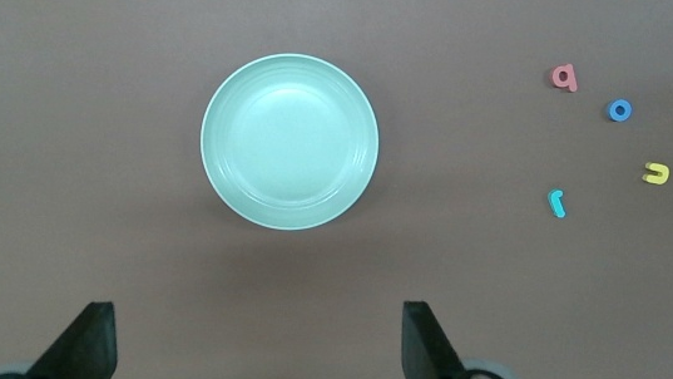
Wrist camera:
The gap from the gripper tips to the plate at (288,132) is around 39.7 centimetres.
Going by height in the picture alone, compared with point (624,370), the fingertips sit higher.
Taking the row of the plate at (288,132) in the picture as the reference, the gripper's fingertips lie below it.
